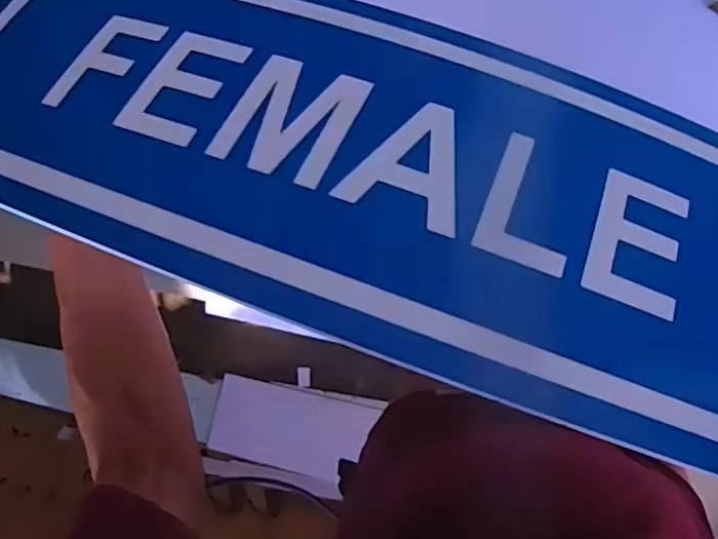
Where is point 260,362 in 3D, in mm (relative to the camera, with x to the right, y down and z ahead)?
(-229, 210, 1442)

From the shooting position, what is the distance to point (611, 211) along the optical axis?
0.294 metres

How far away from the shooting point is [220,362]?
4.714 feet

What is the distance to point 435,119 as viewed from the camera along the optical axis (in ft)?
1.038

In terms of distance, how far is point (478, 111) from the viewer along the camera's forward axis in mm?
321

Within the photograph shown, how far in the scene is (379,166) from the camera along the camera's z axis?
0.302 m

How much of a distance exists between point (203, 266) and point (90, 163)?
0.090m

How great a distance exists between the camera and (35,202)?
11.47 inches

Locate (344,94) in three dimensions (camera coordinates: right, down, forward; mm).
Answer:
(-9, -91, 322)

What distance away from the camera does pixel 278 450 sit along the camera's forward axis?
4.582ft

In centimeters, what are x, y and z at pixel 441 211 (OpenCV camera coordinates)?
(3.8, -2.7, 29.2)

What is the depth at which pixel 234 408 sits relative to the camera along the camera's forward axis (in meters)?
1.442

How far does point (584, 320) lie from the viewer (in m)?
0.266
